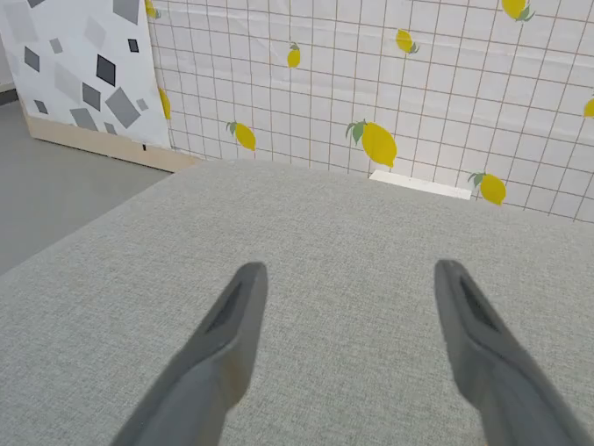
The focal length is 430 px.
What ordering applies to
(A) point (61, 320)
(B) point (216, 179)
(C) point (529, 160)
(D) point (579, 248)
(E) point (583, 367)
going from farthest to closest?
(C) point (529, 160)
(B) point (216, 179)
(D) point (579, 248)
(A) point (61, 320)
(E) point (583, 367)

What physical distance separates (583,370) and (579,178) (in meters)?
0.712

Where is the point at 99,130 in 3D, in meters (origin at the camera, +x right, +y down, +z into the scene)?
(-0.562, -0.265, 1.280)

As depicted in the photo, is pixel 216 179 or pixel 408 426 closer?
pixel 408 426

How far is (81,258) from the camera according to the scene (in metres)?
0.333

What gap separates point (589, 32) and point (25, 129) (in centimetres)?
168.6

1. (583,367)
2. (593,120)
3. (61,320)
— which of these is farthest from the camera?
(593,120)

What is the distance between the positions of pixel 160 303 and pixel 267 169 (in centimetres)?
22.9

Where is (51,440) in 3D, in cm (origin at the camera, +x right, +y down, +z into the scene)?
(-11.4, 10.1, 19.9)

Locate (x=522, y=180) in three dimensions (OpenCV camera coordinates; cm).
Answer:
(45.7, -8.8, 83.4)

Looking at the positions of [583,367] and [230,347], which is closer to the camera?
[230,347]

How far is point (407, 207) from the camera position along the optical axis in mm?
380

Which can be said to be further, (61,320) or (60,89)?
(60,89)

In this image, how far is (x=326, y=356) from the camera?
23.0 centimetres

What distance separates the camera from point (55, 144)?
56.84 inches

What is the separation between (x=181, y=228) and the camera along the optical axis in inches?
14.15

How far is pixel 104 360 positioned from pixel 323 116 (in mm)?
801

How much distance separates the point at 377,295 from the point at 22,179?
1284mm

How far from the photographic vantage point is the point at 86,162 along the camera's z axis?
131.7 centimetres

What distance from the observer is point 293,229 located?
0.345 metres

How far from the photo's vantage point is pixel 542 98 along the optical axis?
0.751 meters

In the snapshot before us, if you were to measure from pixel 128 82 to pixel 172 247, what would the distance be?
949mm

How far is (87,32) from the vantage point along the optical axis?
1117 mm
